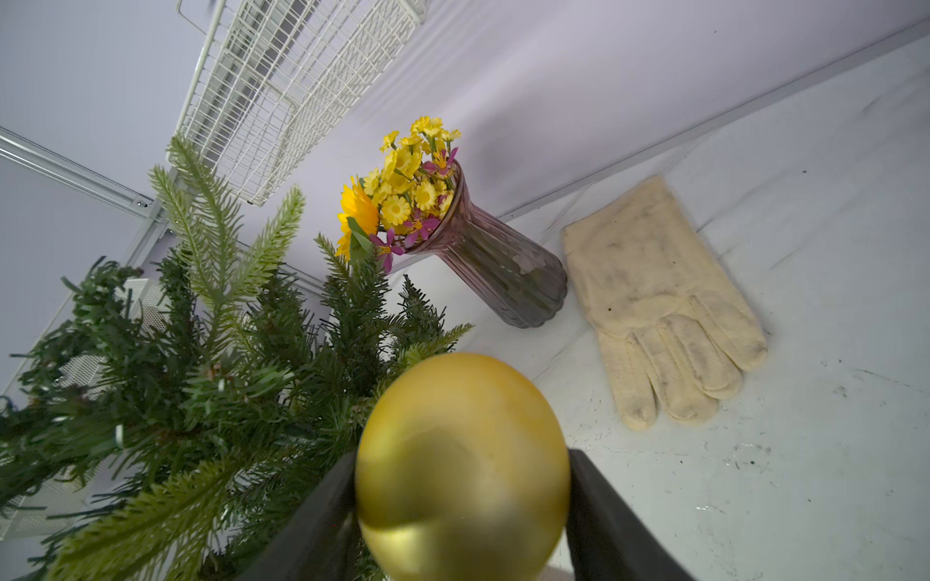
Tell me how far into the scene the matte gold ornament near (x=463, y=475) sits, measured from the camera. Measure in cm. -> Its depth is about 7.8 cm.
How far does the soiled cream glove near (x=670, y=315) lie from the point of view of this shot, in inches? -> Maybe 12.5 in.
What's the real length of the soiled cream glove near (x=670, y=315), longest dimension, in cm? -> Approximately 23.9 cm.
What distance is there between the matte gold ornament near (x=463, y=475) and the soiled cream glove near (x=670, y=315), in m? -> About 0.317 m.
